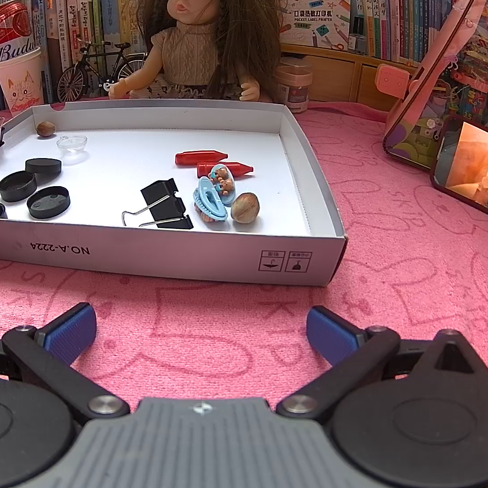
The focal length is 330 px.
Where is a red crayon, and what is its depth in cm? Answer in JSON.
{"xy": [191, 157], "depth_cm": 28.4}
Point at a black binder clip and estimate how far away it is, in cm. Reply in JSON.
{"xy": [167, 208], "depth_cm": 19.8}
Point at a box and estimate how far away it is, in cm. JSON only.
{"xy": [295, 244], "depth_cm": 15.9}
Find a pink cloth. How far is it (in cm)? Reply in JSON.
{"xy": [426, 264], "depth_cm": 19.2}
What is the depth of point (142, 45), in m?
0.46
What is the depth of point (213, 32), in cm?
34.9
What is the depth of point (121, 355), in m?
0.14
